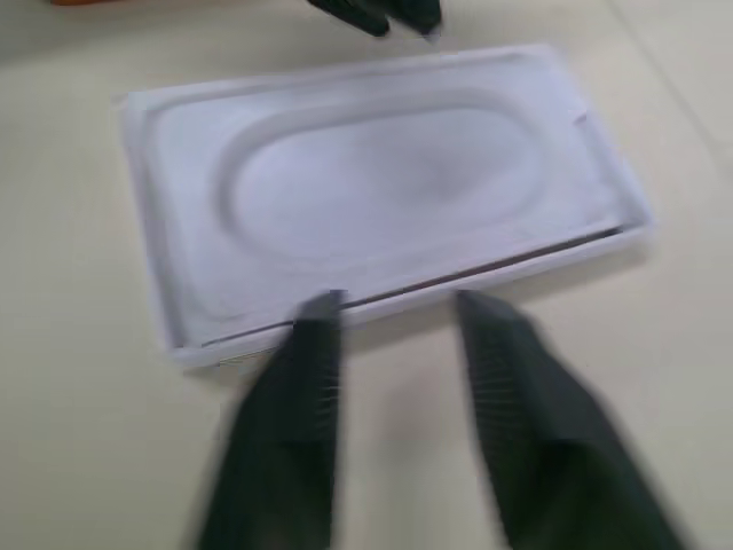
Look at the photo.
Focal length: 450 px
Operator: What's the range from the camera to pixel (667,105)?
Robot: 9.4 in.
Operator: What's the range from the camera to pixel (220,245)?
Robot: 5.8 in.
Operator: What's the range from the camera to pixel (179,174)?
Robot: 6.1 in.
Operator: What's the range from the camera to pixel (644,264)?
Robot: 7.5 in.
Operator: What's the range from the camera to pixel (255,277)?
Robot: 5.7 in.
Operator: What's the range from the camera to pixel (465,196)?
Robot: 6.9 in.
